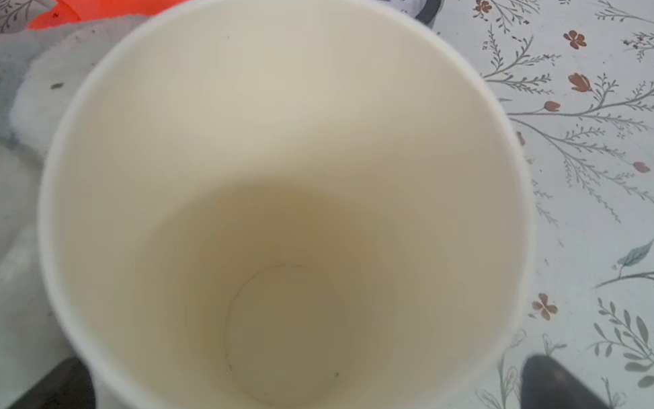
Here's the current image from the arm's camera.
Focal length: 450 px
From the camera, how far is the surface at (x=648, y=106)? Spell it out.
thirty centimetres
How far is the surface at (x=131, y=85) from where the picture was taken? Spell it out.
nine centimetres
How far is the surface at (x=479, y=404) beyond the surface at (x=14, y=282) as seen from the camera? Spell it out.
eleven centimetres
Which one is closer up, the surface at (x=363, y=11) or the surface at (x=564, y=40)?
the surface at (x=363, y=11)
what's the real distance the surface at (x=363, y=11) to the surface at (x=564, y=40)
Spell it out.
twenty-eight centimetres
